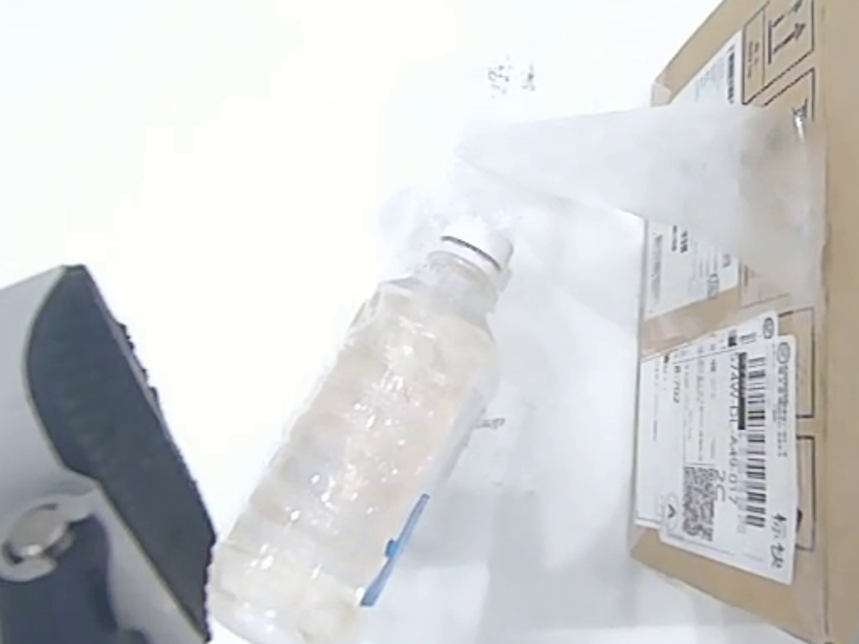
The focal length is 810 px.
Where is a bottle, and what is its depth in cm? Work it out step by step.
Pixel: (374, 439)
Edges: (258, 643), (492, 228)
Size in pixels = √((492 − 258)² + (643 − 228)²) = 476 px
Real size ≈ 18.9 cm
Depth = focal length × real size ÷ size in pixels = 810 × 18.9 ÷ 476 = 32.2 cm
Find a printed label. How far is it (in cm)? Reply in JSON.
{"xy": [720, 402], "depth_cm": 28.0}
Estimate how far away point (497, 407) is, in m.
0.370
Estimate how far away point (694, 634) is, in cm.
37.5
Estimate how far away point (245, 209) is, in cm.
35.6
